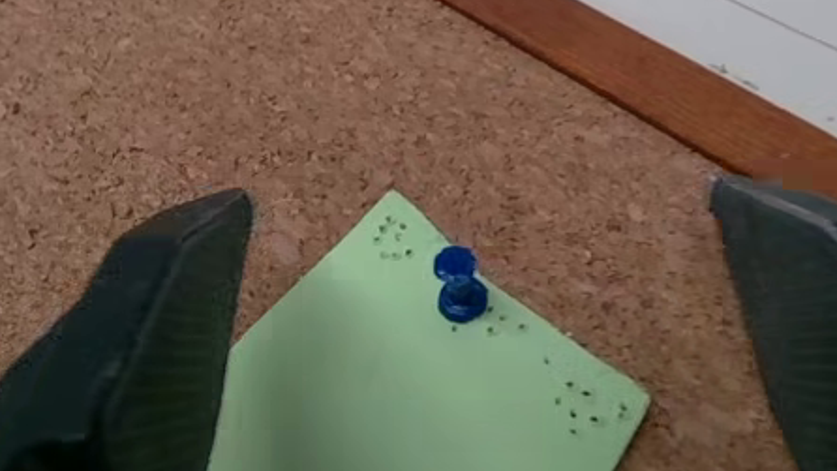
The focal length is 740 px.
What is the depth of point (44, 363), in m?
0.063
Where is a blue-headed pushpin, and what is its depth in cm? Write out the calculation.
Position in the image: (458, 284)
Edge pixels: (457, 247), (465, 322)
Span in pixels = sqrt((465 - 457)^2 + (322 - 247)^2) = 75 px
Actual span ≈ 1.1 cm
Depth = focal length * actual span / span in pixels = 740 * 1.1 / 75 = 10.9 cm
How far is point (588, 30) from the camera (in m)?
0.147
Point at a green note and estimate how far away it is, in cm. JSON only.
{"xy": [385, 466], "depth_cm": 9.8}
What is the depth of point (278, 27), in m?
0.151
